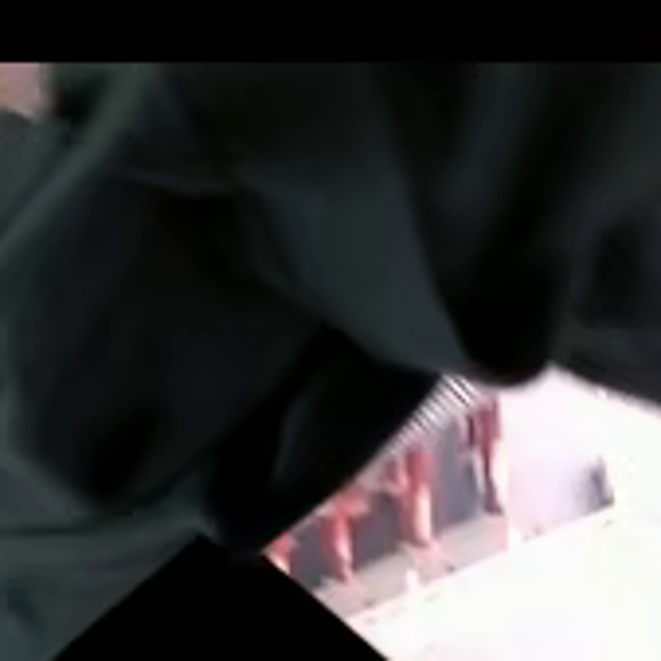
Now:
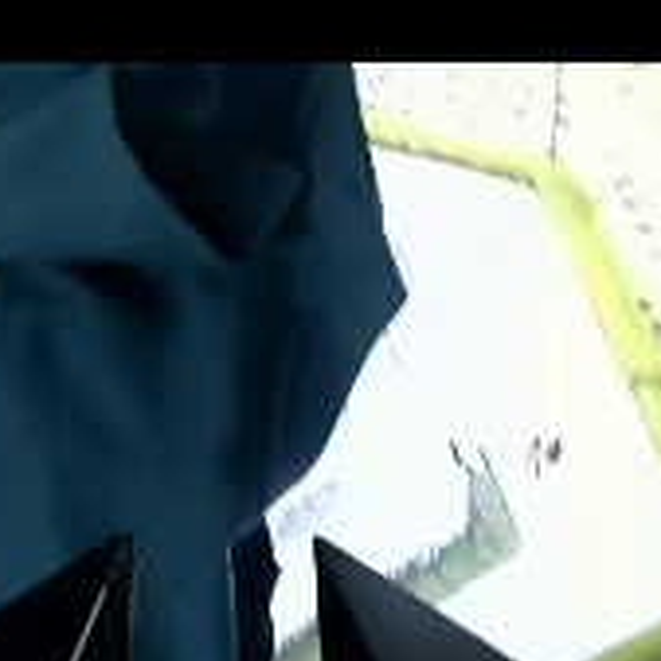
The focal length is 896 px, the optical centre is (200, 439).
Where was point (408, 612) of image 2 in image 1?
on the gripper
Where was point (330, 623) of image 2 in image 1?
on the gripper
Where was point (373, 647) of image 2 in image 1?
on the gripper
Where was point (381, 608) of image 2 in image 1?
on the gripper
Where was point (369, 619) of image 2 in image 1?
on the gripper
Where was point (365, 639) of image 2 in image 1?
on the gripper
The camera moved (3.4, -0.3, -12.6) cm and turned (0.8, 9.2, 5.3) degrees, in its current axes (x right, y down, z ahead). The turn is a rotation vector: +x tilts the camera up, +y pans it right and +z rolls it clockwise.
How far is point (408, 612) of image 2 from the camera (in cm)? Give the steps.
Same point in image 1: it moves with the camera, so can't triangulate
Estimated depth: about 12.9 cm
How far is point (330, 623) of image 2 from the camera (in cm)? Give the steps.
Same point in image 1: it moves with the camera, so can't triangulate
Estimated depth: about 15.0 cm
